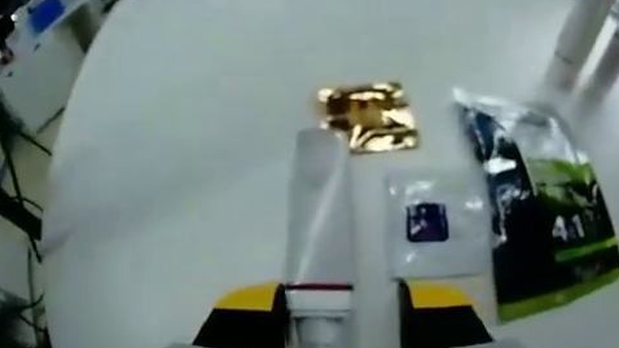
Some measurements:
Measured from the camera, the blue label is 137 millimetres away.
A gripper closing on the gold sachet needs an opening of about 61 millimetres.
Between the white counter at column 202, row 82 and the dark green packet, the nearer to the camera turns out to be the dark green packet.
